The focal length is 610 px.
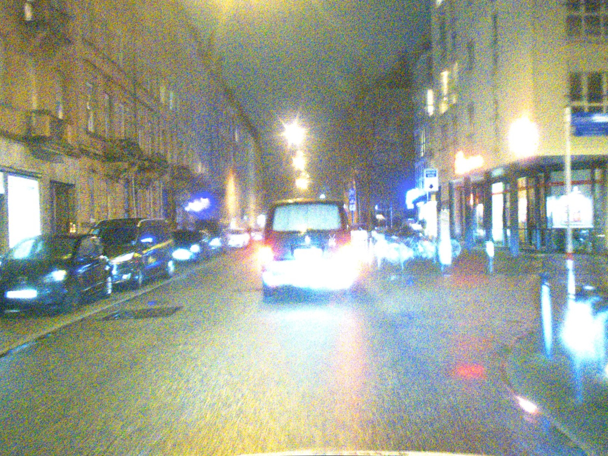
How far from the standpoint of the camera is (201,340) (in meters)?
8.12

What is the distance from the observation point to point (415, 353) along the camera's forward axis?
723 centimetres

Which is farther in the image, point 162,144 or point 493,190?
point 162,144

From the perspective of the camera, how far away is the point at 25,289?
449 inches

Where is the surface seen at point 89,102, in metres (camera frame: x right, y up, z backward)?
(-9.03, 5.02, -26.19)

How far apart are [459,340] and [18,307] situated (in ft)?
25.5

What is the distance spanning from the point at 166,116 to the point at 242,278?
2529 centimetres

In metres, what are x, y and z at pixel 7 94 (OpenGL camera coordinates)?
(-9.10, 3.90, -19.21)

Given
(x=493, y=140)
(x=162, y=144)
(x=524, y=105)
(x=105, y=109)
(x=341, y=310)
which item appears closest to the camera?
(x=341, y=310)

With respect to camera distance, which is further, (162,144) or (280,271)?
(162,144)

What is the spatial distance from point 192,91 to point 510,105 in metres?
33.3

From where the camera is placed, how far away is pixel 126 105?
103 feet

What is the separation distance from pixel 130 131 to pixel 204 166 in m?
21.6

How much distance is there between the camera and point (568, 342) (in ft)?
16.8

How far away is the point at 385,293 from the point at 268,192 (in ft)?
11.0

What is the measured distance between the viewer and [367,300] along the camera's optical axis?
12.0m

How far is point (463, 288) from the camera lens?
43.7 ft

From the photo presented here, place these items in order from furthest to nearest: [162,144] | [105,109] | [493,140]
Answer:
[162,144], [105,109], [493,140]

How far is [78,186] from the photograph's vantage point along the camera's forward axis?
79.9 ft

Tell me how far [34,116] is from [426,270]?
548 inches

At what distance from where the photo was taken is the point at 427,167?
69.4 ft

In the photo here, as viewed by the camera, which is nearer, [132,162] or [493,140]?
[493,140]

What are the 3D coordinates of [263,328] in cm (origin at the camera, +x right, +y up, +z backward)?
(-59, -140, -895)
